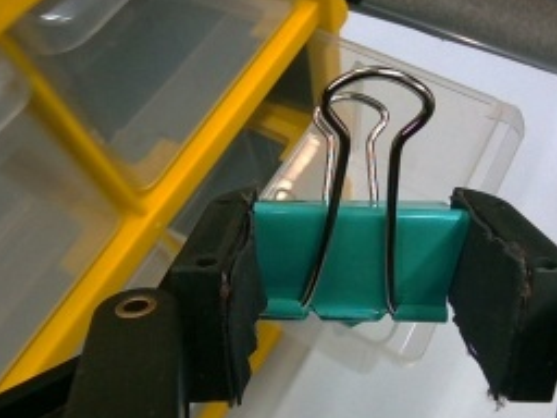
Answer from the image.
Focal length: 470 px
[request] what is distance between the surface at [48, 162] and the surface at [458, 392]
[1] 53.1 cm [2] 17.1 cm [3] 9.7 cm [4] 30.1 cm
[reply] 4
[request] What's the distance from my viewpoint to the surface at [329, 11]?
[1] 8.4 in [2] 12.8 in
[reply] 1
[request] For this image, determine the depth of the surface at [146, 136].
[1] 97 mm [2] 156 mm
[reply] 2
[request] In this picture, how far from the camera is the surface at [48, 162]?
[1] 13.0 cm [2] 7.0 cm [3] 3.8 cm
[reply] 1
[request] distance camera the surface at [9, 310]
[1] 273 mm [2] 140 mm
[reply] 2
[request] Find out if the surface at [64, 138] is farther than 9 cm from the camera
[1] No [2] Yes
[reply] 2
